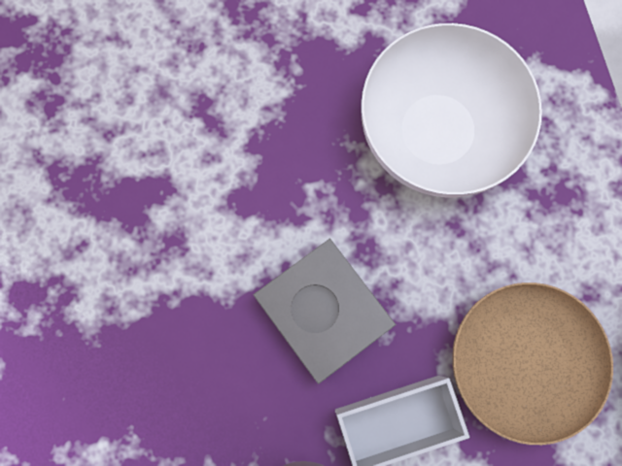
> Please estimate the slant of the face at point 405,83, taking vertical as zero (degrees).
53 deg
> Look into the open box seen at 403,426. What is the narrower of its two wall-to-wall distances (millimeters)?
36 millimetres
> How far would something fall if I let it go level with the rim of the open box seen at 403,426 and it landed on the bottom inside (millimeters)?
34 millimetres
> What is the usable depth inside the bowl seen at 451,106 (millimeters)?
48 millimetres
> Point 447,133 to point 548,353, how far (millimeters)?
182 millimetres
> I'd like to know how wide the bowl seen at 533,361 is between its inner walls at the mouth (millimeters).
108 millimetres
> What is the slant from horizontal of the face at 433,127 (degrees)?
0 deg
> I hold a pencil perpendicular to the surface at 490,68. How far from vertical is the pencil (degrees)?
56 deg
